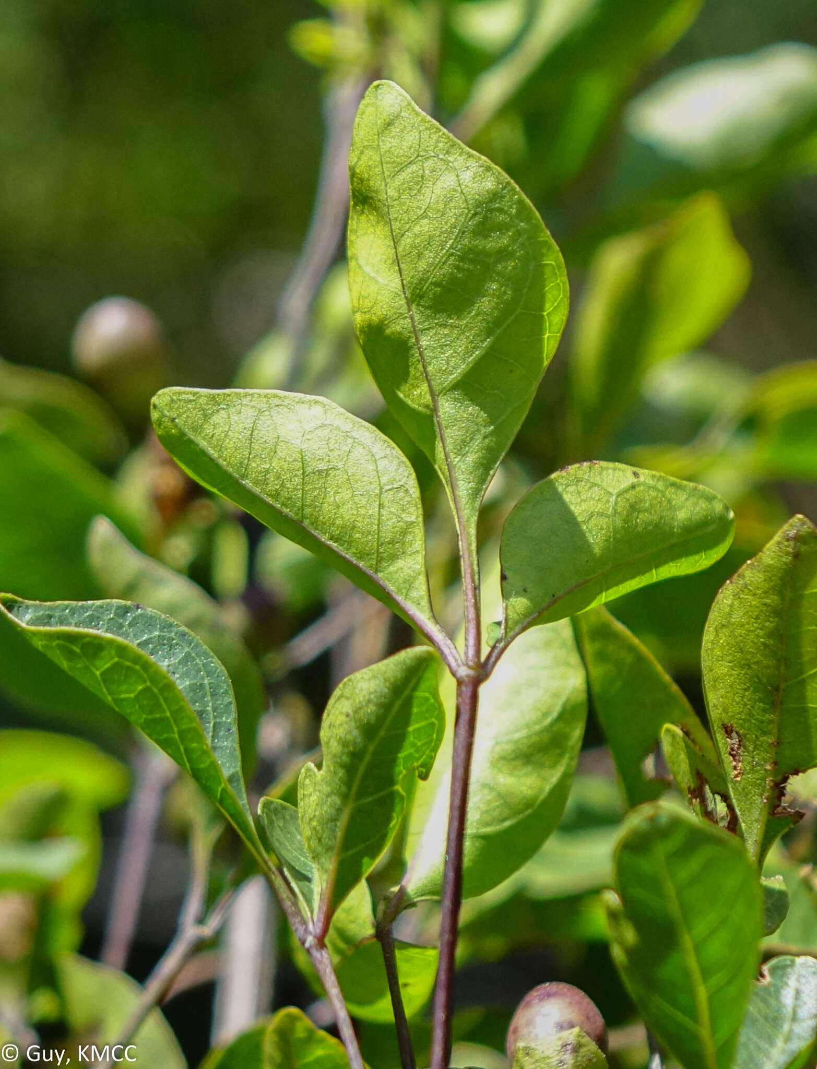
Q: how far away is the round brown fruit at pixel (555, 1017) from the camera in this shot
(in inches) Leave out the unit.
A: 7.2
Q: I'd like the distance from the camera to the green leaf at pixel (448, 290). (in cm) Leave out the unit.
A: 18.2
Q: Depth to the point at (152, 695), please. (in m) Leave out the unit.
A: 0.183
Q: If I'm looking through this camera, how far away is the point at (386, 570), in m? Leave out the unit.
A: 0.185
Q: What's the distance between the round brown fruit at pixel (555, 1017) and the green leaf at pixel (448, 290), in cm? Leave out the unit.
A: 8.7
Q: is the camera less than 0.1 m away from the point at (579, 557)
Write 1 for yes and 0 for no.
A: 0
